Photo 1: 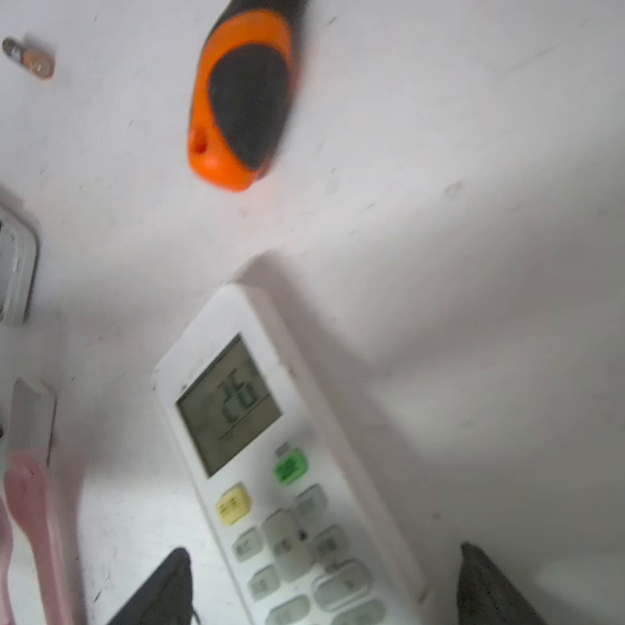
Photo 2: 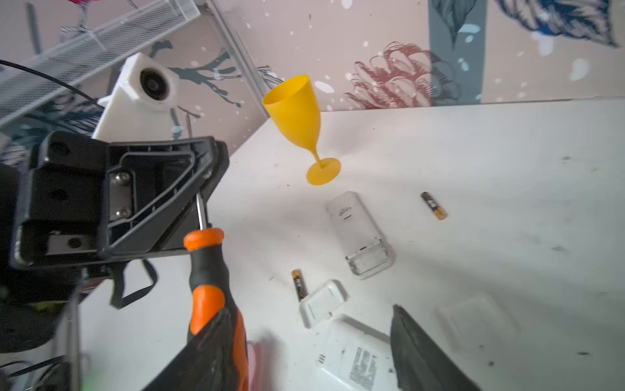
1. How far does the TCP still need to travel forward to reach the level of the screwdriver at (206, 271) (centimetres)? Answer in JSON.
{"answer_cm": 2}
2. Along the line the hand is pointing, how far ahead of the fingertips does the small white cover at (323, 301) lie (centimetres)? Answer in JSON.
{"answer_cm": 13}
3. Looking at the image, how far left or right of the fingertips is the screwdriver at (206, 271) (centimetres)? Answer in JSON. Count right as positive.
{"right_cm": -5}
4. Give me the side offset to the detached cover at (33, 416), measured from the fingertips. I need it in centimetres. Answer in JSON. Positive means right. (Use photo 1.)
{"right_cm": -16}
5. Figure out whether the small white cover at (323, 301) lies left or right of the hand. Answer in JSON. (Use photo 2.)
{"answer": "right"}
